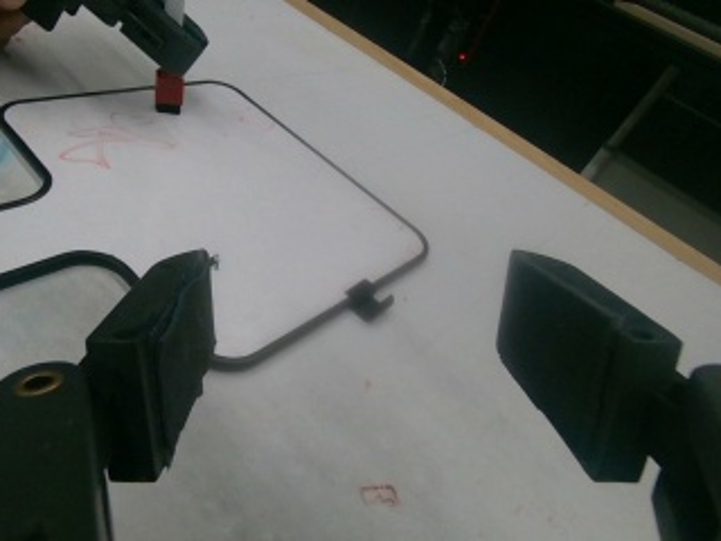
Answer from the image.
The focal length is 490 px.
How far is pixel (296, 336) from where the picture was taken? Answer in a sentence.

I'd estimate 207 millimeters.

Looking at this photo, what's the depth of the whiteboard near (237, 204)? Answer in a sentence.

It's roughly 255 millimeters from the lens.

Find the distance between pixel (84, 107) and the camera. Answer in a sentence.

It's roughly 268 millimeters from the lens.

